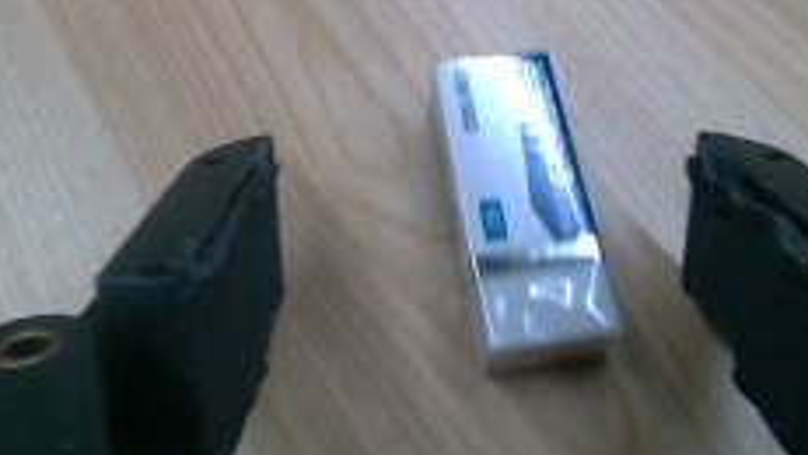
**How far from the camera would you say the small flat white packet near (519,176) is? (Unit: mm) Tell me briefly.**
The camera is separated from the small flat white packet near (519,176) by 102 mm.

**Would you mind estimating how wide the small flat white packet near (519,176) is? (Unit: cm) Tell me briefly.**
Measured across, the small flat white packet near (519,176) comes to 1.7 cm.

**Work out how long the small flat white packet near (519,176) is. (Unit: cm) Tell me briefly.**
Physically, the small flat white packet near (519,176) is about 4.2 cm in length.

